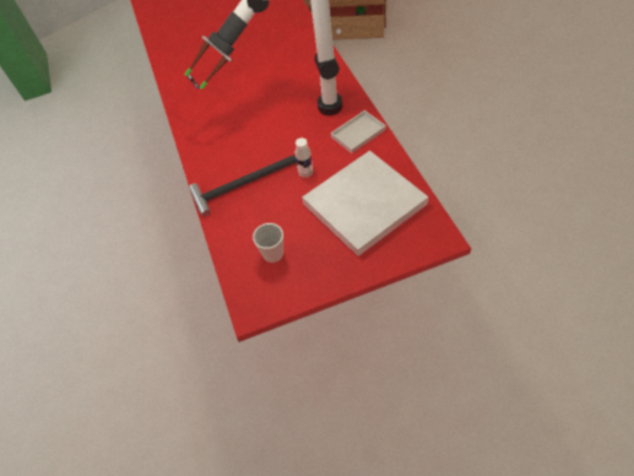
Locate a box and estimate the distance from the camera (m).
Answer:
(364, 201), 1.396 m

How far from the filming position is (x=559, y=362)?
1.951 metres

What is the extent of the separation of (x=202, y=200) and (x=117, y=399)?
3.357ft

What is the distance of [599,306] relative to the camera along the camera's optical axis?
6.760 ft

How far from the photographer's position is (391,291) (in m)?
2.165

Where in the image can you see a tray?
(358, 131)

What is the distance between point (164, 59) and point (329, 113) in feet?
2.265

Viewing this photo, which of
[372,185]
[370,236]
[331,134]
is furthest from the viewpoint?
[331,134]

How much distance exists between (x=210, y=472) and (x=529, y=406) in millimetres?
1152

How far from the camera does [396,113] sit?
273.2cm

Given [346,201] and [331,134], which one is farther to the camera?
[331,134]

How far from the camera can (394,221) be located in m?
1.353

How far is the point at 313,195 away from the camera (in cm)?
142.2

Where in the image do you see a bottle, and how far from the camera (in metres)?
[303,158], 1.437 metres

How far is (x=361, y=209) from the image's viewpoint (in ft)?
4.538

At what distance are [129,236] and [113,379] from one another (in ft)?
2.290

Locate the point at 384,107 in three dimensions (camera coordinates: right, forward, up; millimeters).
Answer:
(356, 2765, 690)

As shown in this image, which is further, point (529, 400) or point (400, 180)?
point (529, 400)

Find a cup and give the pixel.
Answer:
[267,239]

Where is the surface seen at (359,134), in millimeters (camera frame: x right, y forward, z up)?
(129, 1574, 313)

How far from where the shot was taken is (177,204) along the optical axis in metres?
2.518
